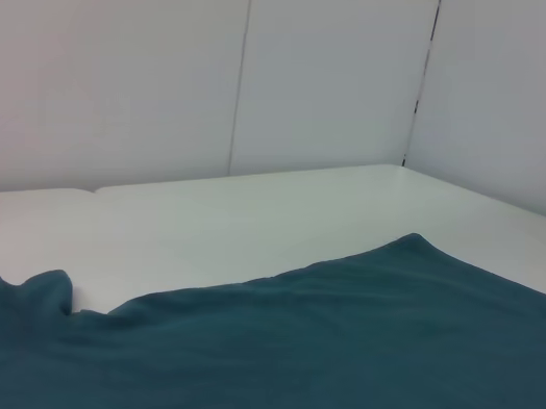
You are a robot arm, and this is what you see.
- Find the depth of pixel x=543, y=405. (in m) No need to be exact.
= 0.45
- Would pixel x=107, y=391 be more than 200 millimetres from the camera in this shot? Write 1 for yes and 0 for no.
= 1
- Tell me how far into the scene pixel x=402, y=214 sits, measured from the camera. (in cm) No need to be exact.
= 87
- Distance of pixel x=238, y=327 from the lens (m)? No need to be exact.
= 0.49
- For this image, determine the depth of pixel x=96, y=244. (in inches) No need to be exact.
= 25
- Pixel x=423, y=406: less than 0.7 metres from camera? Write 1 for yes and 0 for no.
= 1
